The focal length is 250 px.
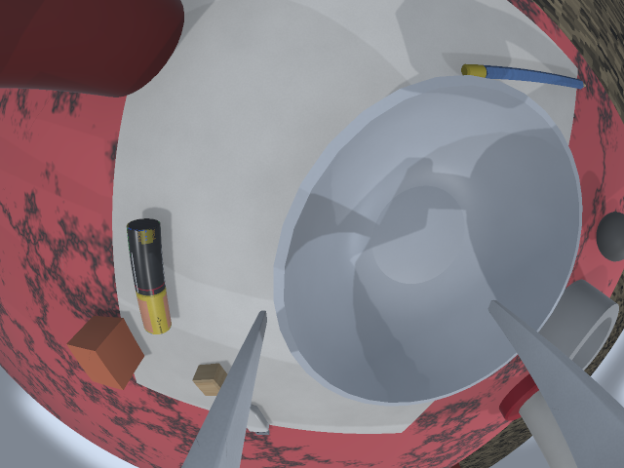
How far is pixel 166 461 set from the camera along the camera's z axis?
25.1 centimetres

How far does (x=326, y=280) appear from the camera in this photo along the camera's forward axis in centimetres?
10.6

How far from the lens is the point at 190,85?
0.311 ft

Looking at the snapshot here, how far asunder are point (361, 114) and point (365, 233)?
2.68 inches

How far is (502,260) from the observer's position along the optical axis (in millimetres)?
109

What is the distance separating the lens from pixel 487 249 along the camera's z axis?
0.115 meters

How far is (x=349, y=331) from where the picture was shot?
0.361 ft

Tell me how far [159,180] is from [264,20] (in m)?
0.092

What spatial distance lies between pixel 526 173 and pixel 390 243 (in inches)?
2.93

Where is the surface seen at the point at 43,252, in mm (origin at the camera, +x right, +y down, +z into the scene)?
(-216, 15, 122)

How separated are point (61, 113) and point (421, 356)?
0.256 meters

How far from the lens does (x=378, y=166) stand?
0.320 feet

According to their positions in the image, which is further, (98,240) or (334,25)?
(98,240)

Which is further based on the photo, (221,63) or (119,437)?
(119,437)

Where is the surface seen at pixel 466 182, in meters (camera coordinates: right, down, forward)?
(0.075, -0.025, 0.106)

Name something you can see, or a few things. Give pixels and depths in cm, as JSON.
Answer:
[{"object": "plug", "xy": [257, 421], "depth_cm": 16.3}, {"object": "battery", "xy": [149, 274], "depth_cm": 10.9}, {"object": "block", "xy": [210, 378], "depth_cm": 13.5}, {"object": "cube", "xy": [106, 351], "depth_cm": 11.4}, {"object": "pencil", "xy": [520, 75], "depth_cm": 8.5}, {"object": "bowl", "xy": [427, 241], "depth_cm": 11.8}]

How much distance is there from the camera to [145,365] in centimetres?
15.6

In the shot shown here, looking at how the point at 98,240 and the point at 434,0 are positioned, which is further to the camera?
the point at 98,240
